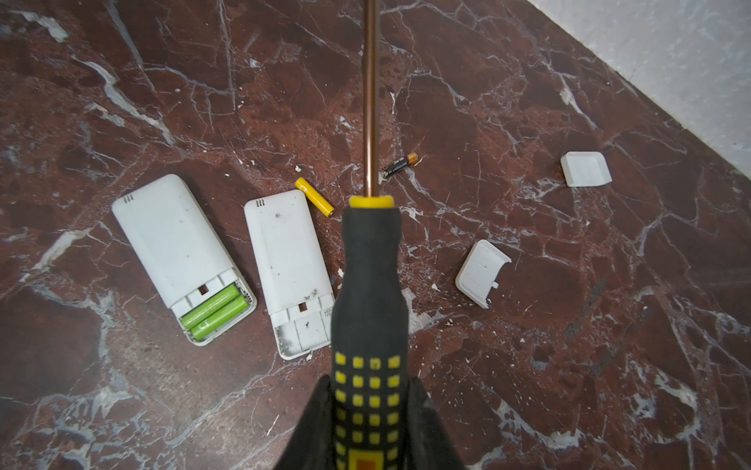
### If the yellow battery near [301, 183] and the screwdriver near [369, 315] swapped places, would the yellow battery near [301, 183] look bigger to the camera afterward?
Yes.

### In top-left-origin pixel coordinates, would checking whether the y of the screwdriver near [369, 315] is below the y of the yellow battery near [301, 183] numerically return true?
No.

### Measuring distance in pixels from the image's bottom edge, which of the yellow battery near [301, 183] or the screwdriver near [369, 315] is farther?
The yellow battery.

